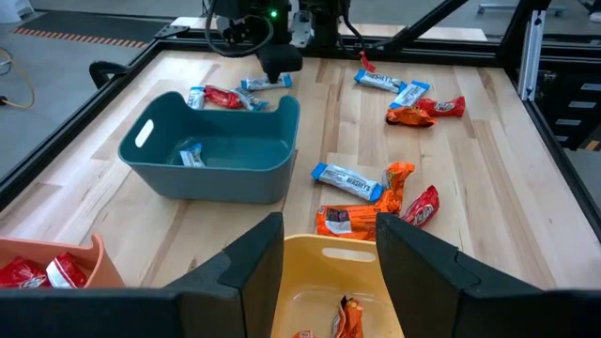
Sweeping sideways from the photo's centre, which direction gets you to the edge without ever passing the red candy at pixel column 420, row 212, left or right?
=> Left.
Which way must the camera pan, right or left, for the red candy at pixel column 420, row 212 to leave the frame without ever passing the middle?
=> Left.
